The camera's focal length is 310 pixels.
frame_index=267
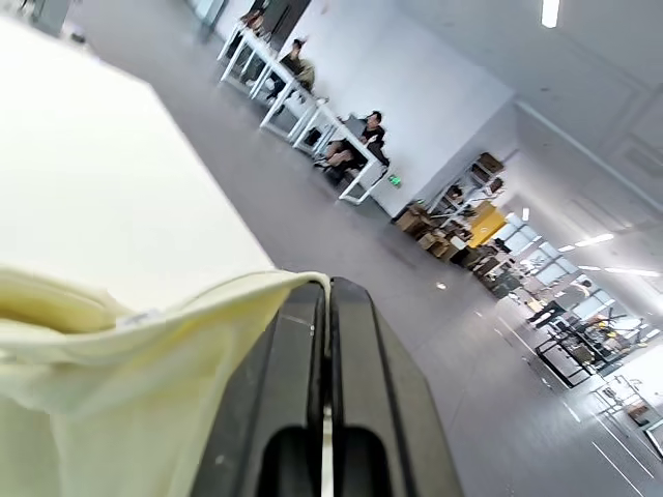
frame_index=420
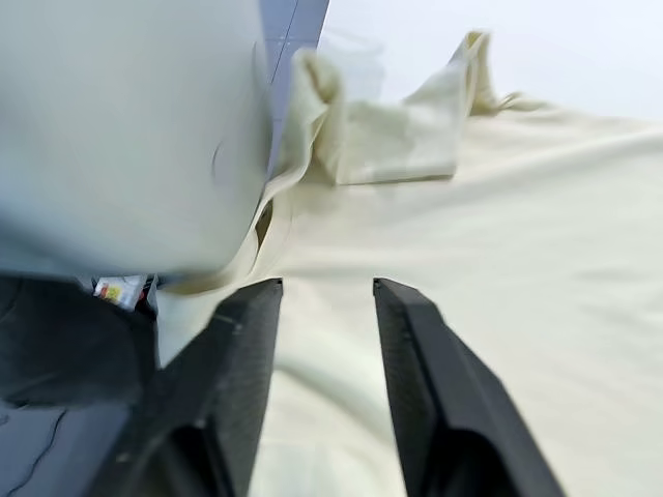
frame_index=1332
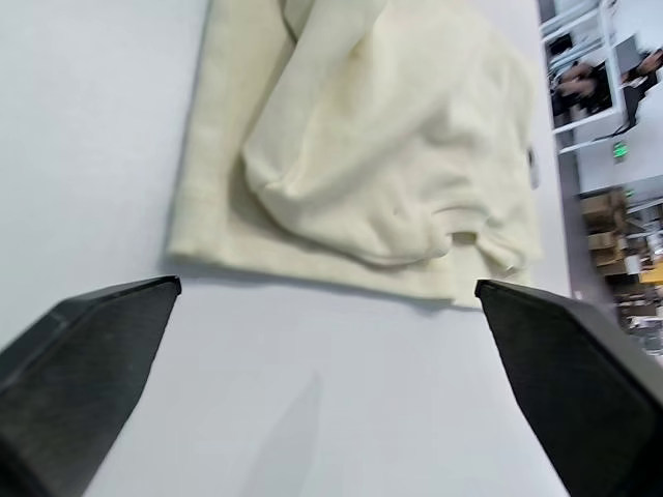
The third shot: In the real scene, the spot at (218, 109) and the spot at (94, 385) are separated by 4 in, point to point.
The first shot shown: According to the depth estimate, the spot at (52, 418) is 7 in from the camera.
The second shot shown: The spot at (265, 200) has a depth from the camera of 8 in.
